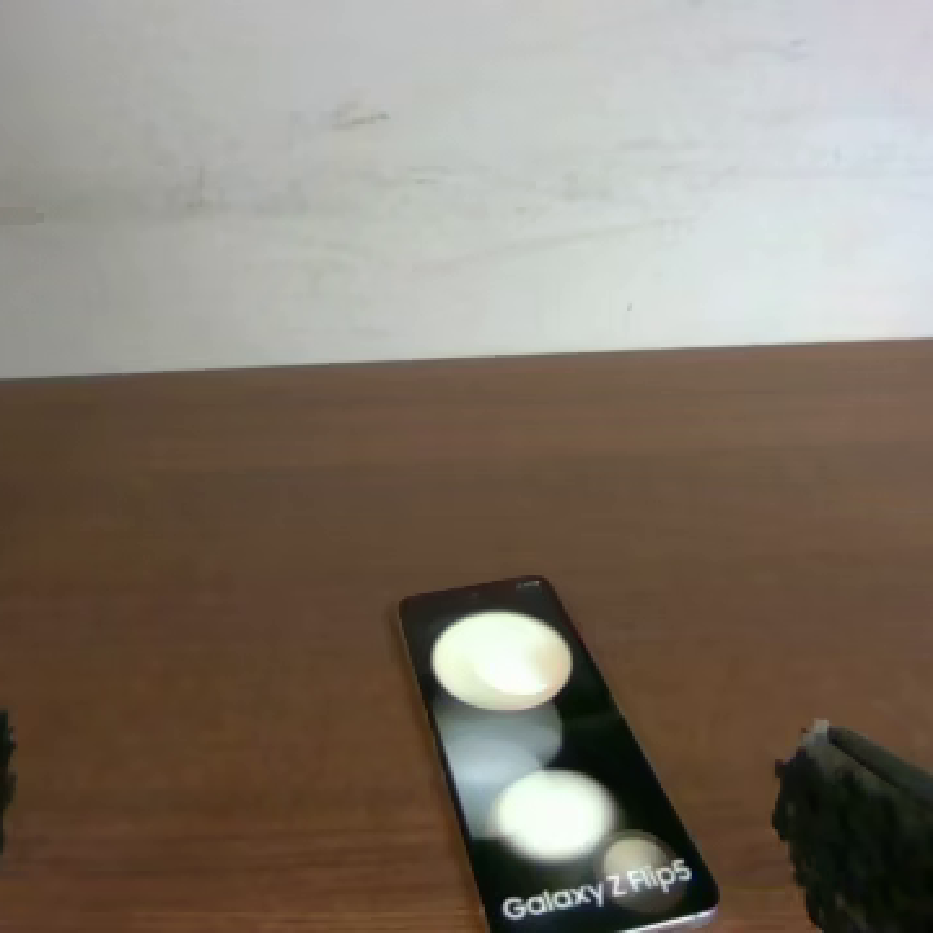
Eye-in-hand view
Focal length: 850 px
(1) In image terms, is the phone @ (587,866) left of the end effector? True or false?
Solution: false
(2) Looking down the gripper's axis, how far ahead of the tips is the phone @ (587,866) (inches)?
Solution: 4.3
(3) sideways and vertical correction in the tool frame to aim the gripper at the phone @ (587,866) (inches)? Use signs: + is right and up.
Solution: (2.1, -6.0)
